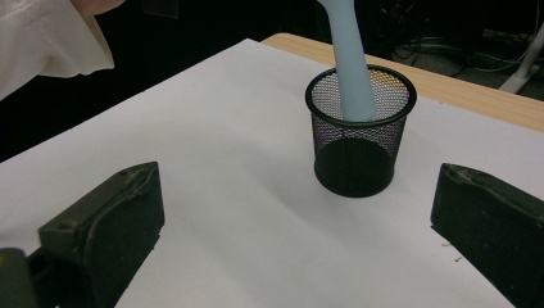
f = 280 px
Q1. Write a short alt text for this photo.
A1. Open gripper jaws in front of a black mesh cup holding a light blue object on a white surface.

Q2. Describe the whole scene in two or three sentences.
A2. A black mesh cup stands on a white surface with a light blue handle-like object sticking out of it. Two dark gripper jaws reach in from the left and right, and part of a white sleeve shows at the upper left. Behind the surface are a strip of light wood, some cables and a dark background.

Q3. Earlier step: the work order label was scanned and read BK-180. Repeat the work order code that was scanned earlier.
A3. BK-180

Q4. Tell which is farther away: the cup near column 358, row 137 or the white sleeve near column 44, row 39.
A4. Probably the cup.

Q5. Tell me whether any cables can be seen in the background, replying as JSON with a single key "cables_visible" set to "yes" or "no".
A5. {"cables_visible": "yes"}

